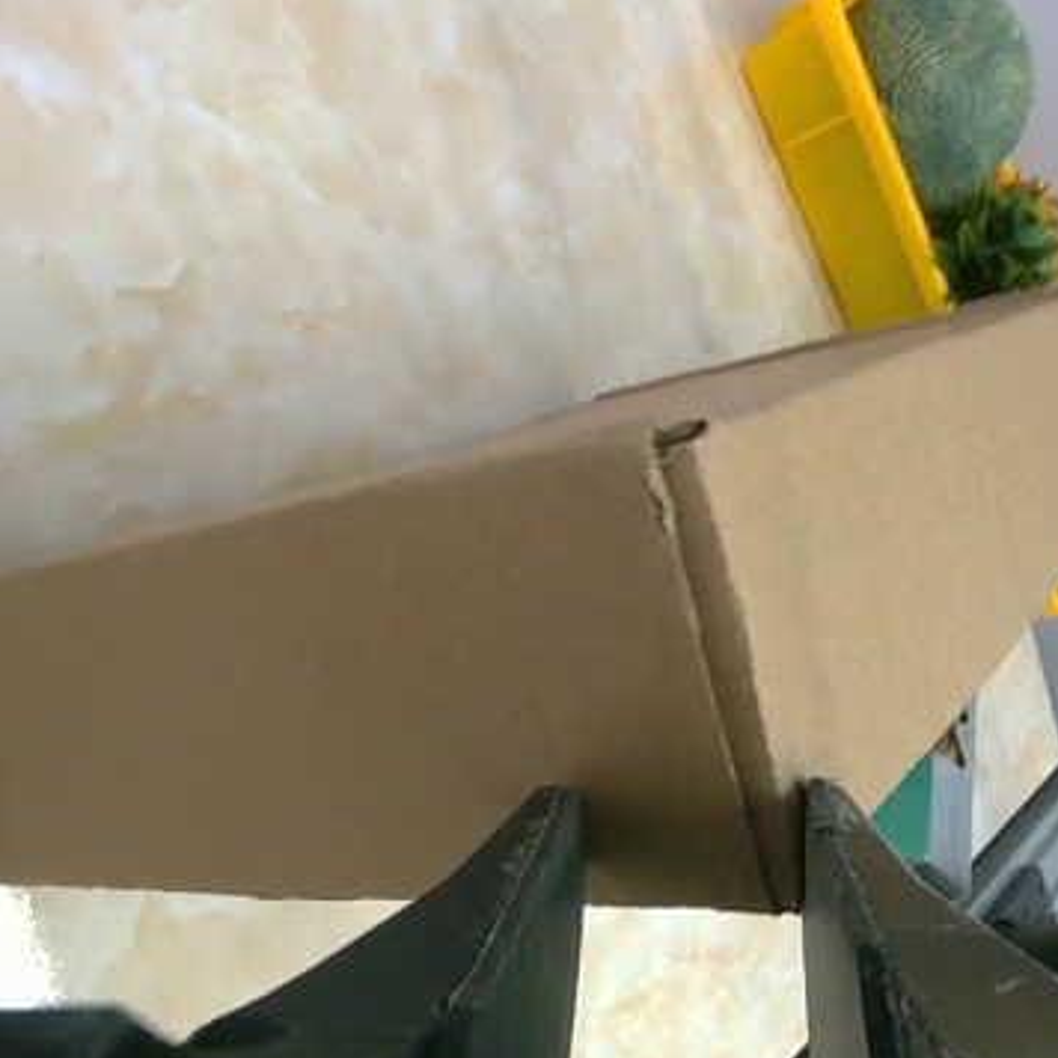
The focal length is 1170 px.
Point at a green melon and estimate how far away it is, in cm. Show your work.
Pixel: (943, 46)
Endpoints: (882, 108), (1029, 51)
Span in pixels = √((1029 − 882)² + (108 − 51)²) = 158 px
True span ≈ 8.4 cm
Distance from the camera = focal length × true span ÷ span in pixels = 1170 × 8.4 ÷ 158 = 62.2 cm
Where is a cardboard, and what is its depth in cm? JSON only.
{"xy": [705, 589], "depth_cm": 13.3}
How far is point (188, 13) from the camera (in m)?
0.316
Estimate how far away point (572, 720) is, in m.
0.146
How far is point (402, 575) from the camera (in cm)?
15.0
